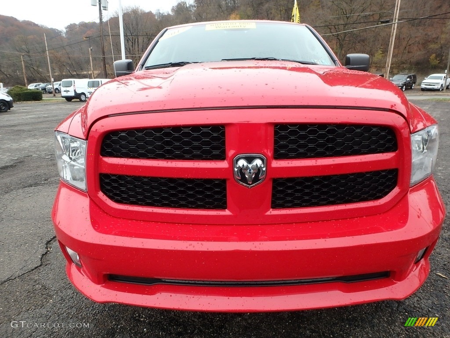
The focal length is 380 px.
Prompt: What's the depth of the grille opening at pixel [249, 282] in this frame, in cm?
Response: 182.5

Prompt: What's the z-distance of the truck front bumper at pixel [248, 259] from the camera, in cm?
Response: 173.6

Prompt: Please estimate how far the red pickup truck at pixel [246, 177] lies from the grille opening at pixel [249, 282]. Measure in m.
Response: 0.519

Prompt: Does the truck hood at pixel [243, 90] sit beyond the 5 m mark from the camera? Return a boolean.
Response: False

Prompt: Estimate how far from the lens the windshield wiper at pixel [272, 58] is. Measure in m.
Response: 2.984

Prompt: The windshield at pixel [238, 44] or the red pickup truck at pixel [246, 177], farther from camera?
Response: windshield

